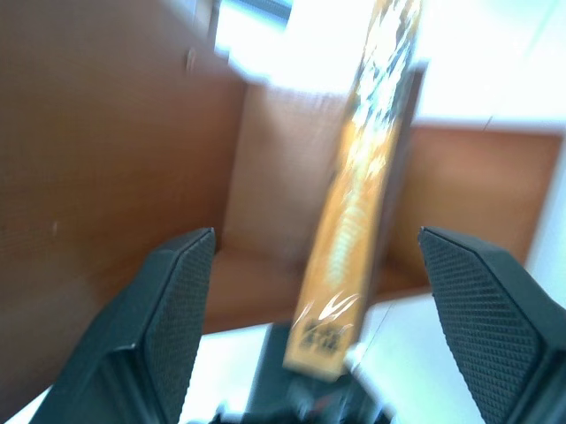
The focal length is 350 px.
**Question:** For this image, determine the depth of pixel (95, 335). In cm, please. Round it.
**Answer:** 6 cm

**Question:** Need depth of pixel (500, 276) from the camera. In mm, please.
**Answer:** 70 mm

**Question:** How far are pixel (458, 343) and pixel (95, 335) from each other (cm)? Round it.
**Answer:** 8 cm

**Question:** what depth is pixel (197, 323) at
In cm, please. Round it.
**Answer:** 9 cm

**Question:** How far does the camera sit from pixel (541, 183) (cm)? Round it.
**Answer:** 26 cm

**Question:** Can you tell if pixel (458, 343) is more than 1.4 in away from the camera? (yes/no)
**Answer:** Yes

